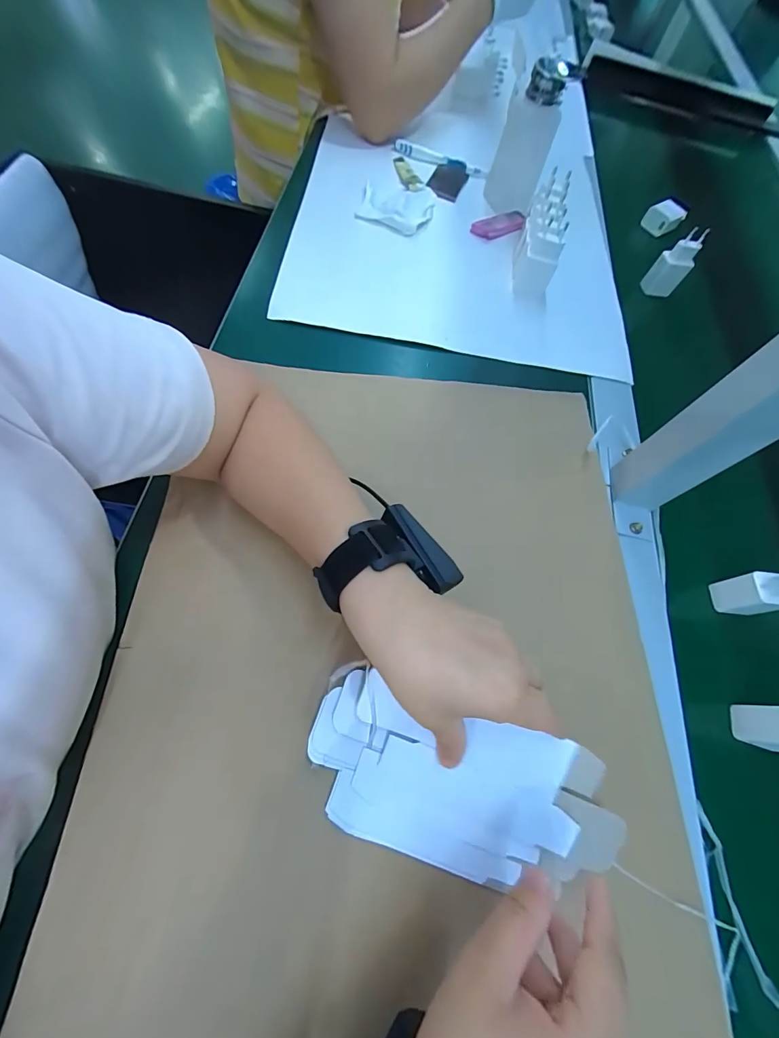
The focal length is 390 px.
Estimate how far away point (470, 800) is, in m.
0.230
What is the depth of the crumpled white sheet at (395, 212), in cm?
52.0
